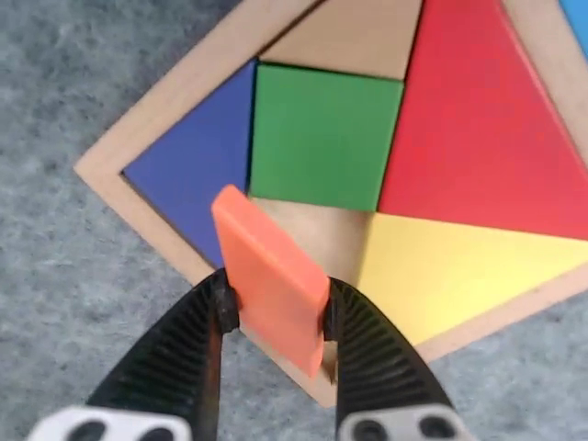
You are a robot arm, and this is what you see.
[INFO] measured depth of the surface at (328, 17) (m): 0.095
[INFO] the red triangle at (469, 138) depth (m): 0.105
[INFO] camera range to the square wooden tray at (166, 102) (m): 0.106
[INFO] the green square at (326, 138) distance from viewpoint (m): 0.107
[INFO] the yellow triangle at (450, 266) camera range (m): 0.123
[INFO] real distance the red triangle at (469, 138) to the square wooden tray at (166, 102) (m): 0.077
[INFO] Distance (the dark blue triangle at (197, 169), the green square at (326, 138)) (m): 0.036
